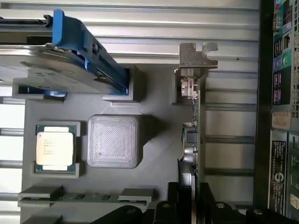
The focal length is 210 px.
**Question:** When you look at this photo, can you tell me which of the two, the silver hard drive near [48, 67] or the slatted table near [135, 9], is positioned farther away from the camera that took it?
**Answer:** The slatted table sits farther back.

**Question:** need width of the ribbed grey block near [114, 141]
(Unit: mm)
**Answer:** I'd say 28 mm.

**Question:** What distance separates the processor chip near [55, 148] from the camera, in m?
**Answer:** Somewhere near 0.239 m.

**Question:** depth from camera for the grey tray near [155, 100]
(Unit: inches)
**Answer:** 10.0 in, roughly.

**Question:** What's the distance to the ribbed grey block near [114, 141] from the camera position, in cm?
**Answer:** Around 11.2 cm.

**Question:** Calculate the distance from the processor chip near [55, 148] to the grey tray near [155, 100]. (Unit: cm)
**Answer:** Just about 12.7 cm.

